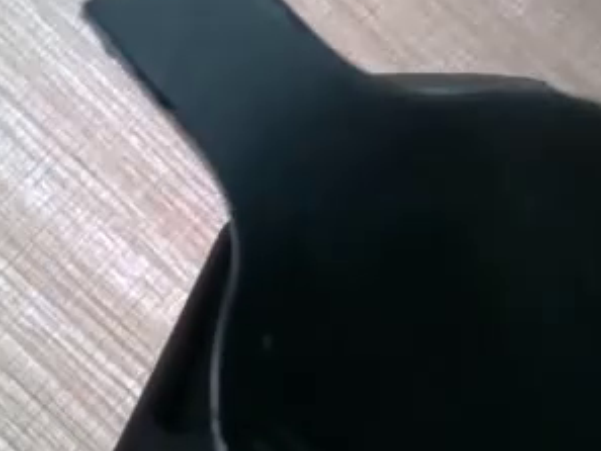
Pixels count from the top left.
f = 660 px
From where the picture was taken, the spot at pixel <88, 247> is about 183 mm away.
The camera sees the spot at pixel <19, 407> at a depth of 175 mm.
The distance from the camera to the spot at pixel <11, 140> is 188 mm.
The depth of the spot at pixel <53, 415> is 174 mm.
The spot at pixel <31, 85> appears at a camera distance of 191 mm.
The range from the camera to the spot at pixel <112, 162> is 187 mm.
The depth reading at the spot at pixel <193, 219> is 184 mm.
